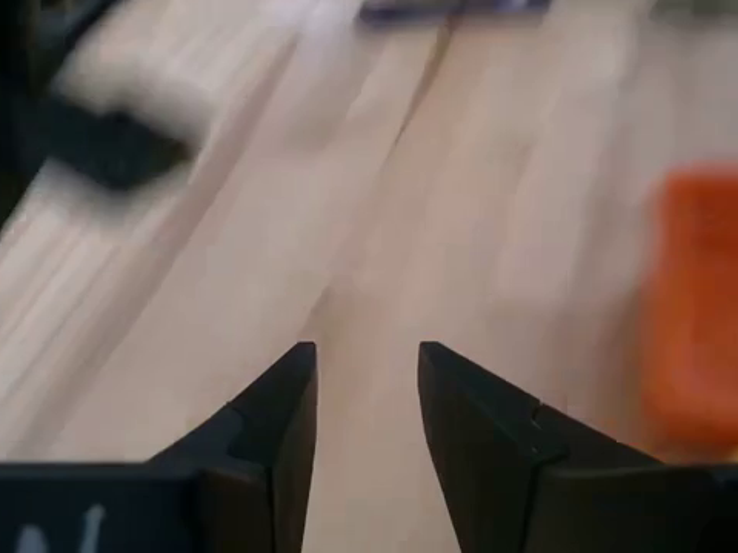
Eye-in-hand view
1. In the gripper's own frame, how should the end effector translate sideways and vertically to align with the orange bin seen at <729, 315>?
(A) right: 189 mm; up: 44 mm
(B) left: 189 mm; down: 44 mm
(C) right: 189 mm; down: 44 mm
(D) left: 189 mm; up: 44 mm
C
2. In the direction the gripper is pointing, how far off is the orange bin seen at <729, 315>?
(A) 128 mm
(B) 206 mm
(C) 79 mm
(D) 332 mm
A
